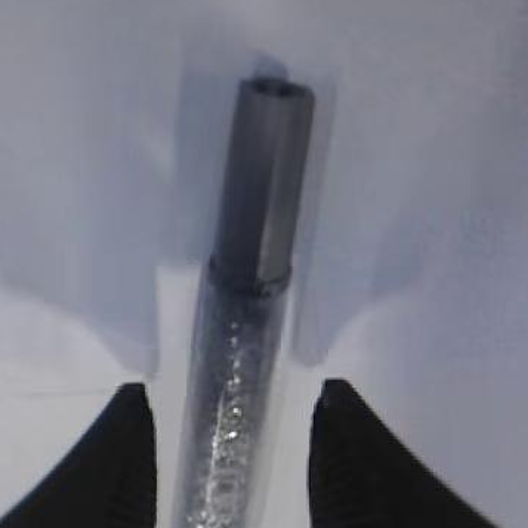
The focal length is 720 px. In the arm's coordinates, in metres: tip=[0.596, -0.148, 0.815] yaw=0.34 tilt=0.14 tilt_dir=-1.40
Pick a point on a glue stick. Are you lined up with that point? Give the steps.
Glue stick: at (231, 472)
Where the gripper would land: (229, 374)
Gap right in the image: about 0.001 m
Gap up in the image: about -0.022 m
Image right, in the arm's axes = (cos(yaw), sin(yaw)) = (cos(0.34), sin(0.34)) = (0.943, 0.333)
Image up, in the arm's axes = (-sin(yaw), cos(yaw)) = (-0.333, 0.943)
Move = gap right * image right + gap up * image up = 0.001 * (0.943, 0.333) + (-0.022) * (-0.333, 0.943) = (0.008, -0.020) m
New position = tip + move = (0.596, -0.148) + (0.008, -0.020) = (0.604, -0.168) m
Length of the move = sqrt(0.008^2 + (-0.020)^2) = 0.022 m
Lined up (within 0.02 m)? 0.022 >= 0.02, so no
